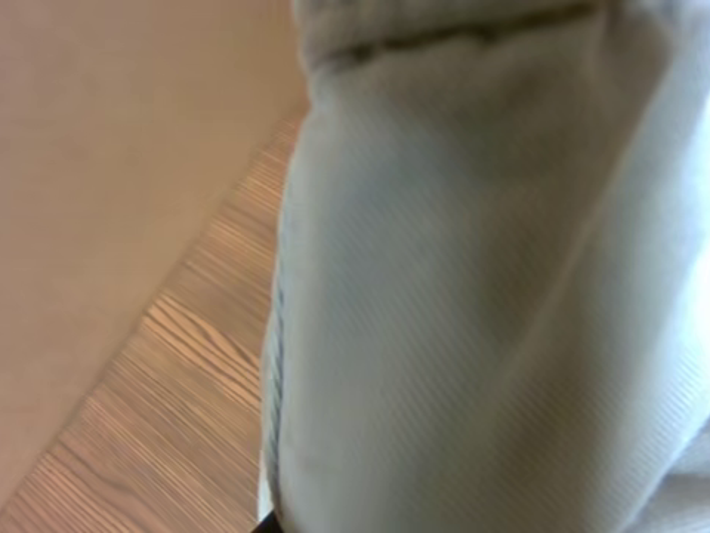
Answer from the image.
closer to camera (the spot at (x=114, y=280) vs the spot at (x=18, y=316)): The spot at (x=18, y=316)
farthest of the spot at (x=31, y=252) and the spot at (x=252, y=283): The spot at (x=252, y=283)
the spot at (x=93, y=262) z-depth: 42 cm
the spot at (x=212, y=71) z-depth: 42 cm
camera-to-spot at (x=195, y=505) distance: 43 cm
